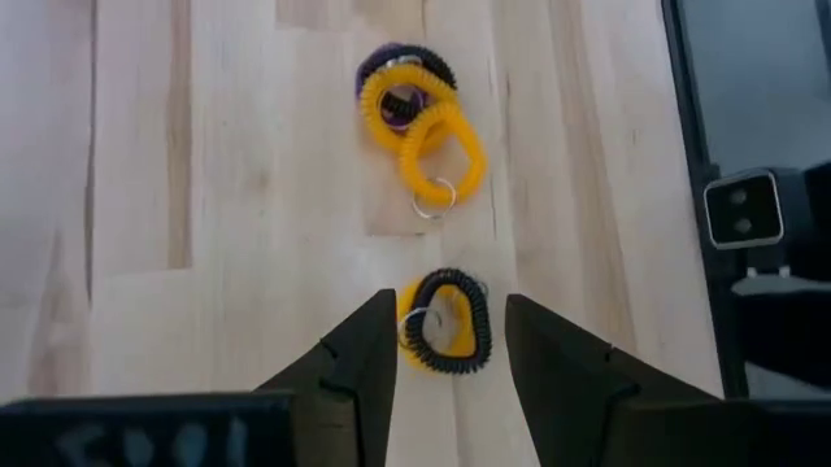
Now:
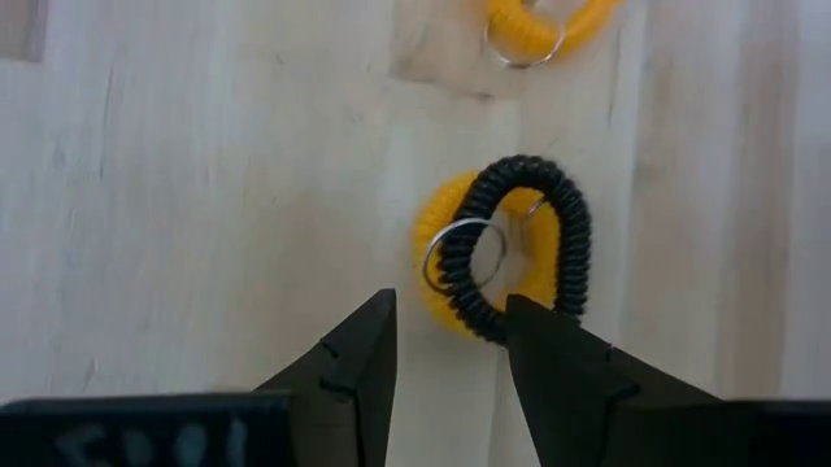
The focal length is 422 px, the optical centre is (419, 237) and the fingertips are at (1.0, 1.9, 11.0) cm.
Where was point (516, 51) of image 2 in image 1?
[432, 207]
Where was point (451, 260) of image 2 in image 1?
[412, 331]
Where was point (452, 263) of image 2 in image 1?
[413, 333]
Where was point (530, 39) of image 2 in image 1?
[439, 199]
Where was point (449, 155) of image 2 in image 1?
[404, 271]
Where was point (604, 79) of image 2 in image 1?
[487, 210]
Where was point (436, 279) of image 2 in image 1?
[406, 342]
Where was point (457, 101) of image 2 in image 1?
[404, 240]
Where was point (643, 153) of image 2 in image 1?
[520, 246]
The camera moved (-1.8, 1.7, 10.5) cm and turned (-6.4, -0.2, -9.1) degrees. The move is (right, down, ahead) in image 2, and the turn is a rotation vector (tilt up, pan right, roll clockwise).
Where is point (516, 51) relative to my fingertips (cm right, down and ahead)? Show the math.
Same point in image 1: (432, 207)
Lens distortion: small
With the camera's turn undone = (432, 207) rotated by (6.4, 0.2, 9.1) degrees = (442, 162)
Disparity in y = 162 − 51 = 111 px
Pixels from centre = 162 − 237 = -75 px
Depth = (focal length × move down − pixels from centre × move ahead) ÷ disparity = (422 × 1.7 − (-75) × 10.5) ÷ 111 = (717.4 − (-787.5)) ÷ 111 = 1504.9 ÷ 111 = 13.6 cm
Right of the camera = (x − centre x) × depth ÷ focal length = (516 − 419) × 13.6 ÷ 422 = 3.1 cm
Down from the camera = (y − centre y) × depth ÷ focal length = (51 − 237) × 13.6 ÷ 422 = -6.0 cm
From the fingertips = (right, down, depth) − fingertips = (3.1, -6.0, 13.6) − (1.0, 1.9, 11.0) = (2.1, -7.9, 2.6) cm
Would the fingertips close on that exact spot? no
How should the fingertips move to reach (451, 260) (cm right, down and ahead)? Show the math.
Same point in image 1: (412, 331)
Lens distortion: small
With the camera's turn undone = (412, 331) rotated by (6.4, 0.2, 9.1) degrees = (403, 281)
Disparity in x = 403 − 451 = -48 px
Pixels from centre = 403 − 419 = -16 px
Depth = (focal length × move right − pixels from centre × move ahead) ÷ disparity = (422 × (-1.8) − (-16) × 10.5) ÷ (-48) = (-759.6 − (-168)) ÷ (-48) = -591.6 ÷ (-48) = 12.3 cm
Right of the camera = (x − centre x) × depth ÷ focal length = (451 − 419) × 12.3 ÷ 422 = 0.9 cm
Down from the camera = (y − centre y) × depth ÷ focal length = (260 − 237) × 12.3 ÷ 422 = 0.7 cm
From the fingertips = (right, down, depth) − fingertips = (0.9, 0.7, 12.3) − (1.0, 1.9, 11.0) = (-0.1, -1.2, 1.3) cm
Would the fingertips close on that exact spot? no
